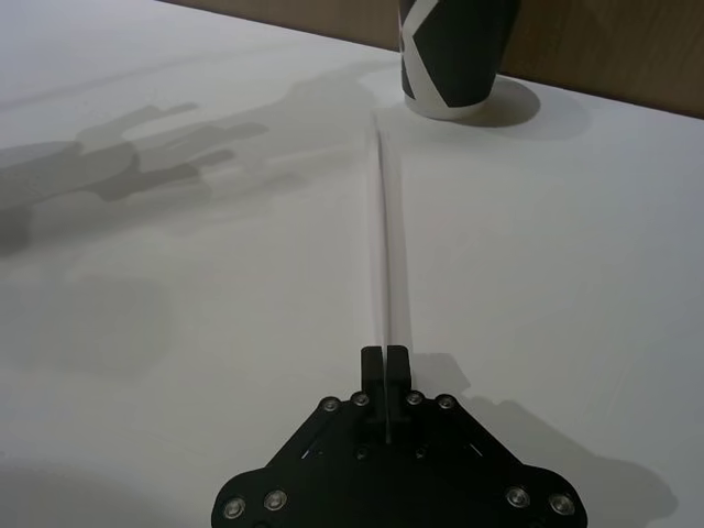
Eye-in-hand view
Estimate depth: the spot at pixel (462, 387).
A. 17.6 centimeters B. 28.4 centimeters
A.

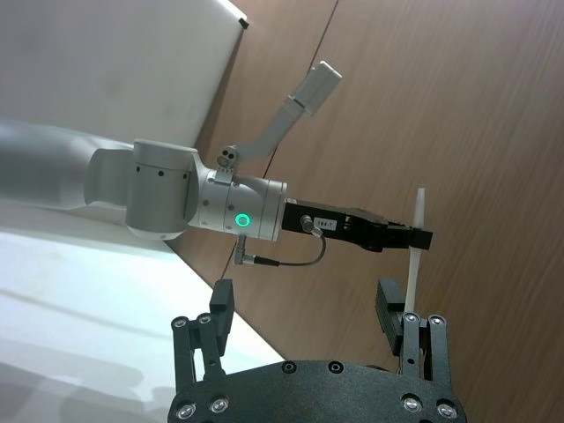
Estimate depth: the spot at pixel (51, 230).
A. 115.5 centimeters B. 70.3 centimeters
B.

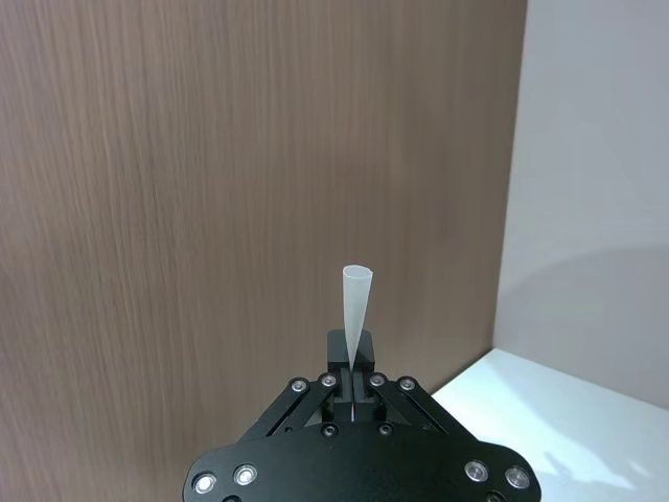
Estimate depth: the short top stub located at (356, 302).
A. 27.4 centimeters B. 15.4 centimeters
B.

